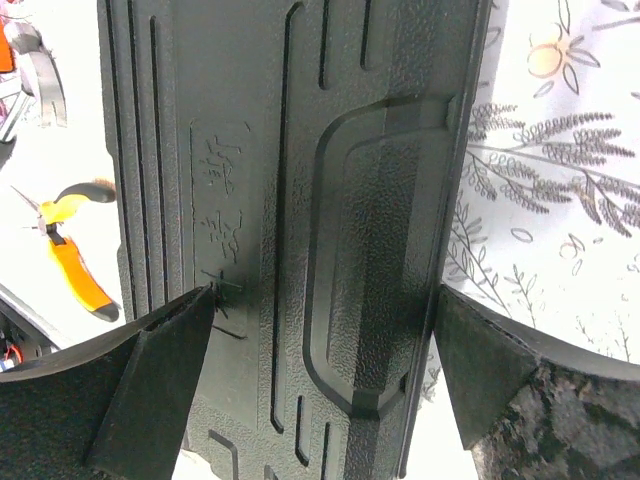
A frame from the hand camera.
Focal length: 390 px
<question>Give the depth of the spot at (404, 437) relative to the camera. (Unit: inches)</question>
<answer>5.4 inches</answer>
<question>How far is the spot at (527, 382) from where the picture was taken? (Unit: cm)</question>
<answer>7.8 centimeters</answer>
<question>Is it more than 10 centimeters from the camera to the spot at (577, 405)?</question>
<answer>no</answer>
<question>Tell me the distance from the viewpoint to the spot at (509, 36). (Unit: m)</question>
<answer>0.136 meters</answer>
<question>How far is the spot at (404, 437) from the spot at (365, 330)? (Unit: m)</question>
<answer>0.049 meters</answer>
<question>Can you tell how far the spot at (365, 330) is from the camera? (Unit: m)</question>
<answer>0.118 meters</answer>
